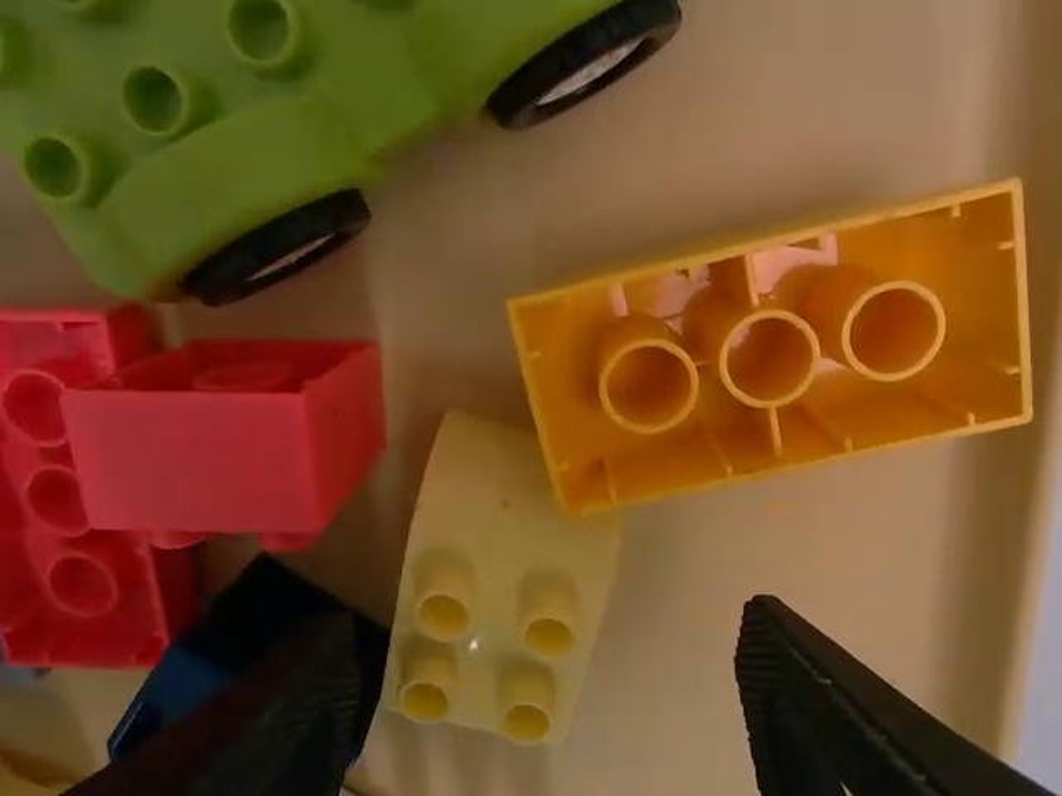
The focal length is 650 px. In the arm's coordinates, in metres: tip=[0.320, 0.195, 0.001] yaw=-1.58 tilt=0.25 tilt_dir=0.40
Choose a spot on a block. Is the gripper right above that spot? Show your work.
Block: at (714, 365)
Going straight down, the gripper lands at: (550, 629)
Error right in the picture ≈ 0.023 m
Error up in the picture ≈ 0.039 m
Picture right, in the arm's axes = (cos(yaw), sin(yaw)) = (cos(-1.58), sin(-1.58)) = (-0.009, -1.000)
Picture up, in the arm's axes = (-sin(yaw), cos(yaw)) = (1.000, -0.009)
Move = error right × picture right + error up × picture up = 0.023 × (-0.009, -1.000) + 0.039 × (1.000, -0.009) = (0.039, -0.023) m
Goal = tip + move = (0.320, 0.195) + (0.039, -0.023) = (0.359, 0.172) m
Distance to move = √(0.039² + (-0.023)²) = 0.045 m
Lined up (within 0.02 m)? 0.045 ≥ 0.02, so no
